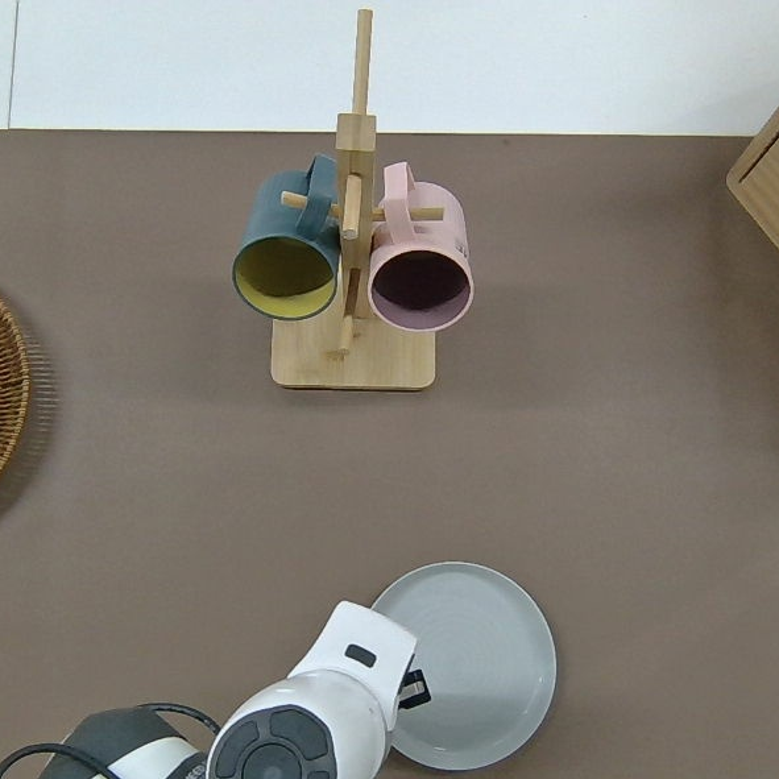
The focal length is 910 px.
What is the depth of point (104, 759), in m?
0.535
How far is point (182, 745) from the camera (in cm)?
57.3
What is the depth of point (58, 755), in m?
0.540
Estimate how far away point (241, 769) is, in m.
0.485
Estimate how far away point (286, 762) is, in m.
0.485
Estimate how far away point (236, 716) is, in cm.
50.6
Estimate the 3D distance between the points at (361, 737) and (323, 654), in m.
0.110
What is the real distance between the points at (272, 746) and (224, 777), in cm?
2.9
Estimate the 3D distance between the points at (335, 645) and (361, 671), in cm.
2.6
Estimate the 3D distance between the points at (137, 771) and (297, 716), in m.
0.113
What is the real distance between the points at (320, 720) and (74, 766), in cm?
15.2
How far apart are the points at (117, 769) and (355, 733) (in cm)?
14.2
